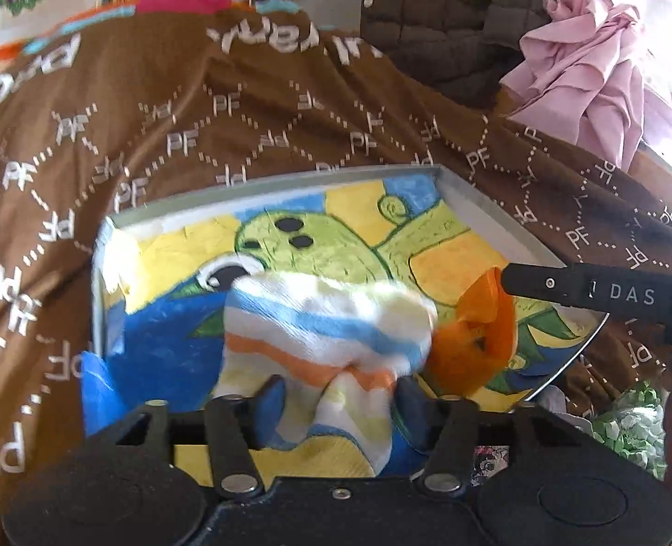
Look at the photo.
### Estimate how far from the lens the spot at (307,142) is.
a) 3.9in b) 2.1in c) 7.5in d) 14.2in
d

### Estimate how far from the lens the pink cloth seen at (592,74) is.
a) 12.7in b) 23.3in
a

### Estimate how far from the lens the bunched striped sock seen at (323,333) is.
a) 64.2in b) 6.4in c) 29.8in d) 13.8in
b

